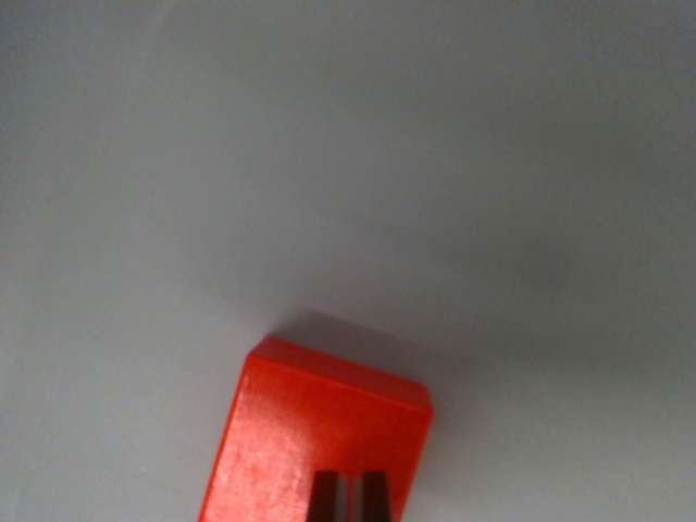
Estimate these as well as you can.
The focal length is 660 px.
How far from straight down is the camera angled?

5 degrees

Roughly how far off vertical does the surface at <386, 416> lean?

86 degrees

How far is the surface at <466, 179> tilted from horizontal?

0 degrees

